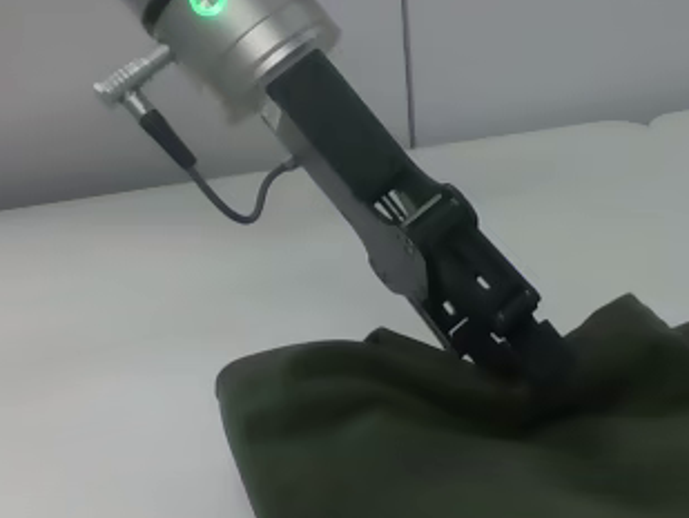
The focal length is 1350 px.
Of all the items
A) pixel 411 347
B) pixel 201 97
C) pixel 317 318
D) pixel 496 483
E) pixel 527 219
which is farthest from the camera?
pixel 201 97

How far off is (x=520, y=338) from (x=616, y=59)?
1.440 ft

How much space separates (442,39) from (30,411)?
0.41 meters

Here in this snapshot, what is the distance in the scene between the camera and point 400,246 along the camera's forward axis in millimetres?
529

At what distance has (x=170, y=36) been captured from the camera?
0.52 m

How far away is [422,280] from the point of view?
0.53 metres

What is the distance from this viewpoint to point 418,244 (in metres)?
0.52

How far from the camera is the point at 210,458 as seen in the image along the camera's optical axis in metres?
0.55

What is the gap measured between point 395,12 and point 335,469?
1.430ft

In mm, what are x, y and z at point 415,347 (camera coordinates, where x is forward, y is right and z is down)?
(589, 31, 39)

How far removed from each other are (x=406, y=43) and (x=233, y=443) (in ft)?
1.37

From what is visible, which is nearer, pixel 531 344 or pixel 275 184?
pixel 531 344

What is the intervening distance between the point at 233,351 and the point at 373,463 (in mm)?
143

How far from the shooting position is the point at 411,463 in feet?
1.69

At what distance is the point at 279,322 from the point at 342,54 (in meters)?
0.27

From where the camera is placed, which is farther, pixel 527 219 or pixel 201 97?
pixel 201 97

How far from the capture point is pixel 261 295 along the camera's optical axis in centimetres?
69.5

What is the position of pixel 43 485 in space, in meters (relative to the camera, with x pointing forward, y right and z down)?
(0.543, -0.117, 0.089)

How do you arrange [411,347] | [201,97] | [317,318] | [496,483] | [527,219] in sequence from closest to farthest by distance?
1. [496,483]
2. [411,347]
3. [317,318]
4. [527,219]
5. [201,97]

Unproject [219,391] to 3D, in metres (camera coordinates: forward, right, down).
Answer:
(0.578, -0.053, 0.056)

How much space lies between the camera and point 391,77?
0.89 m

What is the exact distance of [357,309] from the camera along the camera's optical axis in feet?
2.20

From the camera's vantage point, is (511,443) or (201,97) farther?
(201,97)
